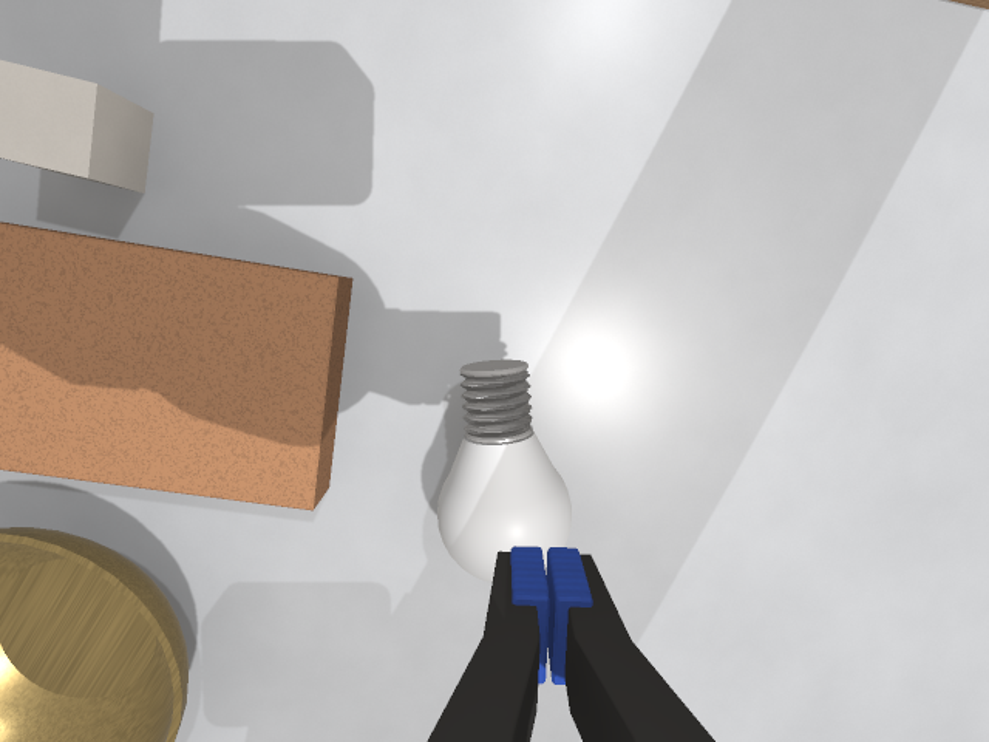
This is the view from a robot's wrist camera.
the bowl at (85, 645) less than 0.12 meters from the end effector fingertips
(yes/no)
no
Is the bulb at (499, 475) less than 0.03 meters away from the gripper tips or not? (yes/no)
no
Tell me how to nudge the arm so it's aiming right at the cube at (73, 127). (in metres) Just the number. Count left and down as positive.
[0.145, -0.107]
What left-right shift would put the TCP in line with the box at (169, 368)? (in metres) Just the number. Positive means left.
0.127
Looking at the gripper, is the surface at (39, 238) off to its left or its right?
left
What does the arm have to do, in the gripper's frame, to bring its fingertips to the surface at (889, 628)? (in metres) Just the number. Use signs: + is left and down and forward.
[-0.173, 0.101, 0.124]
